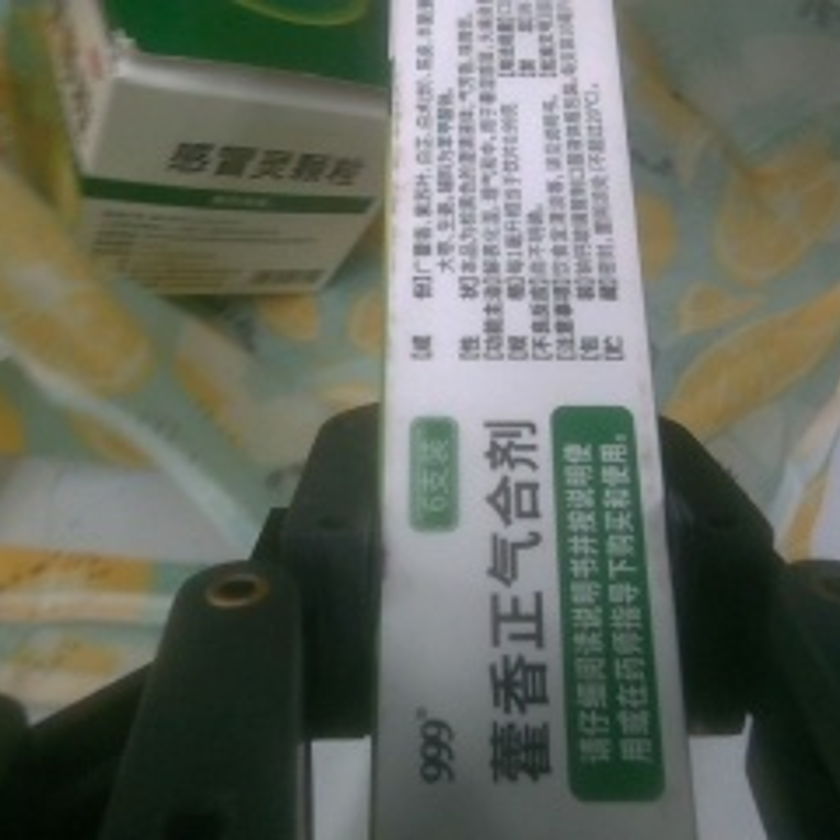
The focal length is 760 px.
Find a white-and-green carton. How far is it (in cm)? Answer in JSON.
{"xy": [516, 526], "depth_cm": 6.7}
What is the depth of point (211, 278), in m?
0.202
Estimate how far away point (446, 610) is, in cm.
6.5
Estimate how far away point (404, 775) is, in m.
0.061
